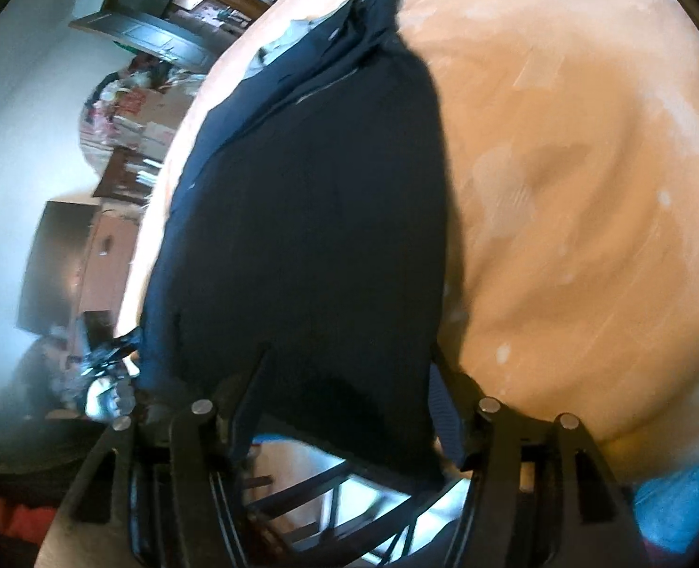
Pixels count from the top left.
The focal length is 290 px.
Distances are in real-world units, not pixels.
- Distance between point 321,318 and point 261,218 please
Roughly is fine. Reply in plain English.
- Best guess: 9 cm.
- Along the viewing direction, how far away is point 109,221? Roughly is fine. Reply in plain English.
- It's roughly 113 cm from the lens.
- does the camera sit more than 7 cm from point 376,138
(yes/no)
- yes
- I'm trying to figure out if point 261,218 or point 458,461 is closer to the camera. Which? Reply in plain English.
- Should be point 458,461.
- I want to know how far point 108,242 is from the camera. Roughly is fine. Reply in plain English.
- Its depth is about 111 cm.
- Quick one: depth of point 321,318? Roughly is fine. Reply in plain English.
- Roughly 14 cm.
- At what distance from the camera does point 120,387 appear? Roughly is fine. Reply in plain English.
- Roughly 35 cm.
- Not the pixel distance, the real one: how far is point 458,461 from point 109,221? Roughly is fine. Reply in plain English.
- Around 174 cm, point to point.
